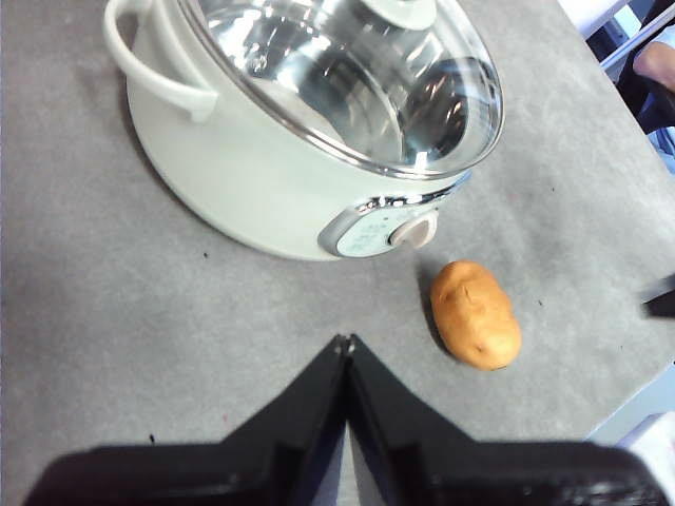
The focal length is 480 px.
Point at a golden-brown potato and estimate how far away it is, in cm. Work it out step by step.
Pixel: (476, 313)
Edge pixels: (453, 261), (494, 369)
Size in the image = √((494 - 453)² + (369 - 261)²) = 116 px
True size ≈ 9.5 cm
Depth = focal length · true size / size in the image = 480 · 9.5 / 116 = 39.3 cm
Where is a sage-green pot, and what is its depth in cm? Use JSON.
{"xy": [264, 178], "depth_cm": 27.3}
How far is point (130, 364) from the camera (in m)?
0.286
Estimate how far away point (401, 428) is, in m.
0.082
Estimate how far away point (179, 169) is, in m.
0.301
